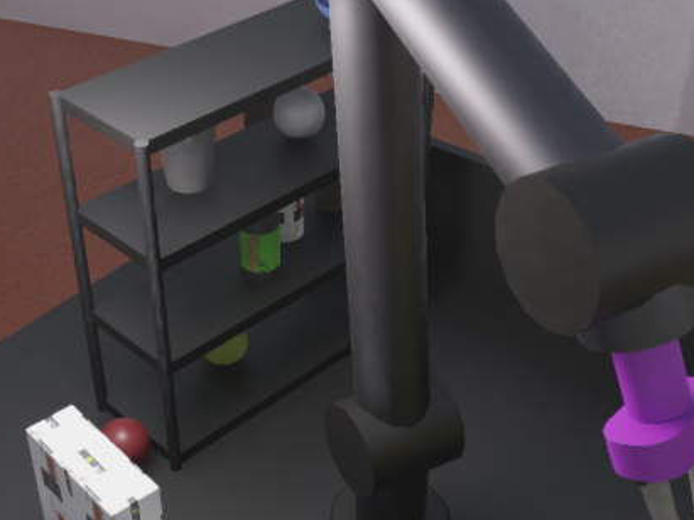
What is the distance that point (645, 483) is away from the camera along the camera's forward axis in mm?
807

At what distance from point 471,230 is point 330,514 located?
563mm

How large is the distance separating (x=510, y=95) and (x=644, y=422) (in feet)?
0.809

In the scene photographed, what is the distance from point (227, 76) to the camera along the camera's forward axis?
1.320 metres

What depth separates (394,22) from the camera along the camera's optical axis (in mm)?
929

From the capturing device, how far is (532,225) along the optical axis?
0.759 meters

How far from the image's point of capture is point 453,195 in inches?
68.93

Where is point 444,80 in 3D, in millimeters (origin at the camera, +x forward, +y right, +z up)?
(868, 73, 134)

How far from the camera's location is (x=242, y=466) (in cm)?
147.4

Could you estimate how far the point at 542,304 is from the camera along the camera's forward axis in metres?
0.775

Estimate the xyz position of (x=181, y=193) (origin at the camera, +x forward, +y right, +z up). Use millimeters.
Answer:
(1402, -201, 81)

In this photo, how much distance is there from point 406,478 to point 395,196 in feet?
1.103

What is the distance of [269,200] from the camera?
139.1 cm

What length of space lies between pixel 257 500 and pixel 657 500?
70.3cm

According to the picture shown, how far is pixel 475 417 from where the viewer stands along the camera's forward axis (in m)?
1.555

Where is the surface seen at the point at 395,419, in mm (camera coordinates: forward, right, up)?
(1229, 52, -170)
